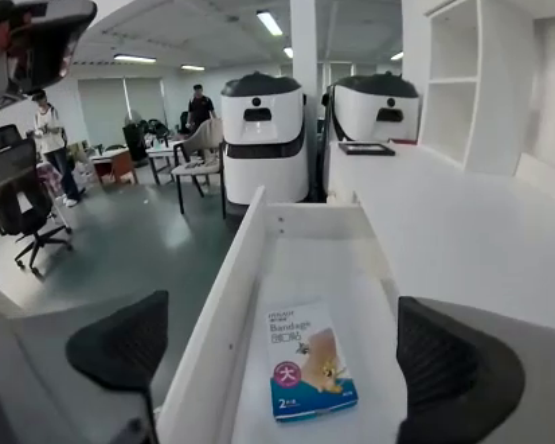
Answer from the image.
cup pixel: No cup in view.
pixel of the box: 309,362
